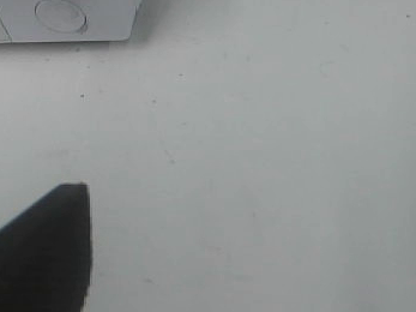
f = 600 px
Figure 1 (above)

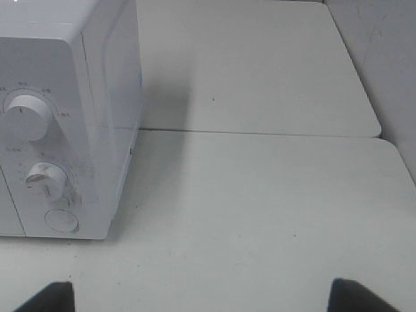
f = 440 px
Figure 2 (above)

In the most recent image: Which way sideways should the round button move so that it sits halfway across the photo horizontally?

right

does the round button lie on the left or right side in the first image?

left

